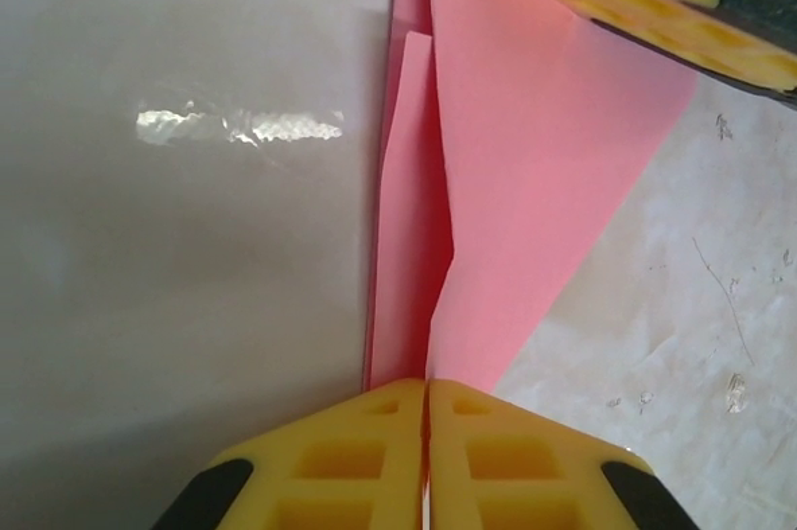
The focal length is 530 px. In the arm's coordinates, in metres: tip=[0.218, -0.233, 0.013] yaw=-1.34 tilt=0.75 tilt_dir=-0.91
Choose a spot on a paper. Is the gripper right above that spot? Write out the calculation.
Paper: pixel (558, 108)
Spot straight below the gripper: (412, 397)
Error right in the picture ≈ 0.036 m
Error up in the picture ≈ 0.052 m
Picture right, in the arm's axes = (cos(yaw), sin(yaw)) = (cos(-1.34), sin(-1.34)) = (0.229, -0.973)
Picture up, in the arm's axes = (-sin(yaw), cos(yaw)) = (0.973, 0.229)
Move = error right * picture right + error up * picture up = 0.036 * (0.229, -0.973) + 0.052 * (0.973, 0.229) = (0.059, -0.023) m
Goal = tip + move = (0.218, -0.233) + (0.059, -0.023) = (0.277, -0.256) m
Distance to move = sqrt(0.059^2 + (-0.023)^2) = 0.063 m
Lined up (within 0.02 m)? 0.063 >= 0.02, so no
